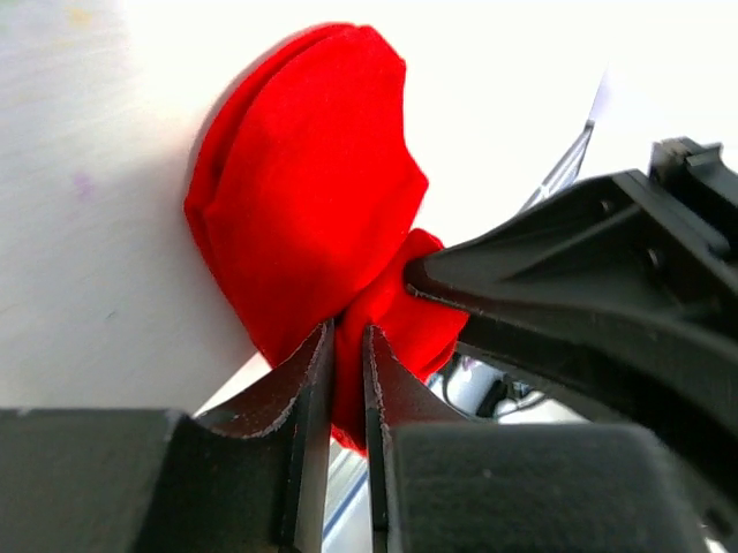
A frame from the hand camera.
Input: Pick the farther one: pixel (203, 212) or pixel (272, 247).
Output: Pixel (272, 247).
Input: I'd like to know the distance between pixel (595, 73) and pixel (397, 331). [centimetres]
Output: ~42.3 cm.
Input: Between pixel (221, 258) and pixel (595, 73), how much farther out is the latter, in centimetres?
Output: ~33.0 cm.
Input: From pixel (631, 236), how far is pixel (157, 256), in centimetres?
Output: ~13.4 cm.
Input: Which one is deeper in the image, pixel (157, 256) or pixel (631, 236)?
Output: Pixel (631, 236).
